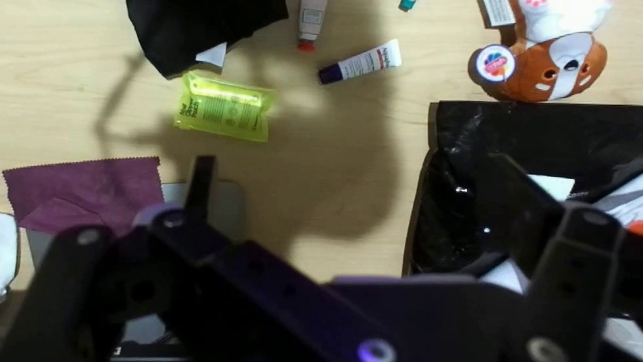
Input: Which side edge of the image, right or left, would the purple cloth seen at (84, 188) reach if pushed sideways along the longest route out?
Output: Right
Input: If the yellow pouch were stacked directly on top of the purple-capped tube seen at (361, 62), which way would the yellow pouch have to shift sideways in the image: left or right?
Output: Right
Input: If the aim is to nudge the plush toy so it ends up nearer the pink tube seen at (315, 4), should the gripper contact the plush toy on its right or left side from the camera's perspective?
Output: Right
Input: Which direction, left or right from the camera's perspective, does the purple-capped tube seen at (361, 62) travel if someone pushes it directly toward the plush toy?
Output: Right
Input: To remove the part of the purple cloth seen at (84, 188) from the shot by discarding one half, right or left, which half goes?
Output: Left
